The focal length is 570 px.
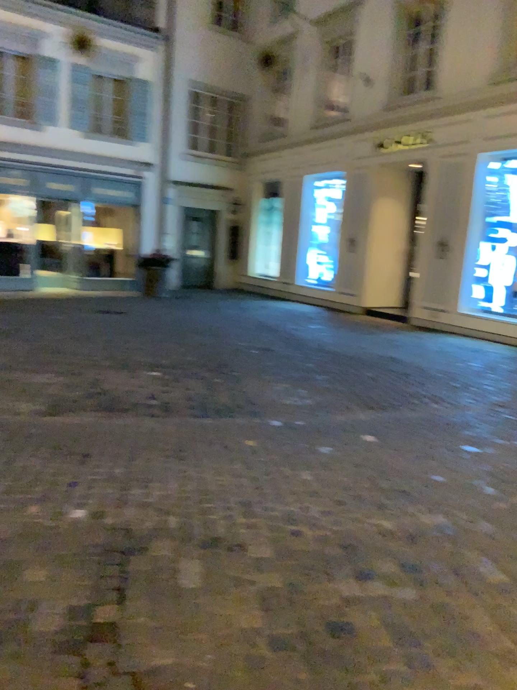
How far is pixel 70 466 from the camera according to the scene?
3.29m

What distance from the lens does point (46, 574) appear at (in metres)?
2.24

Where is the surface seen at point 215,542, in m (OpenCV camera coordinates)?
(-0.19, 0.91, 2.54)

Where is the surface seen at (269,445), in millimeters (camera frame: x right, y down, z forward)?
(80, 723, 3861)

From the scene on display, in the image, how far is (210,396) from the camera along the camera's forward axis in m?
4.98

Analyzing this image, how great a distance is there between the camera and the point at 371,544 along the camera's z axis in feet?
8.51

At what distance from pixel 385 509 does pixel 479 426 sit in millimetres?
1792

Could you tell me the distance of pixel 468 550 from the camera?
102 inches

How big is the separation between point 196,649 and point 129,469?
1.52 metres

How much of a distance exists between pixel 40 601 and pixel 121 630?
34 centimetres

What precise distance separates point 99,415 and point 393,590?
2688 mm

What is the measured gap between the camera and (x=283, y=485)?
3.20m

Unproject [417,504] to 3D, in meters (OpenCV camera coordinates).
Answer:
(0.85, 0.88, 3.04)

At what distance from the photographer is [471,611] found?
215 cm

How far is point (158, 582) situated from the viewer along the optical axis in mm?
2238

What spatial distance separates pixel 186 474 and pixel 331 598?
4.24 ft

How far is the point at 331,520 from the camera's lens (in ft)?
9.22
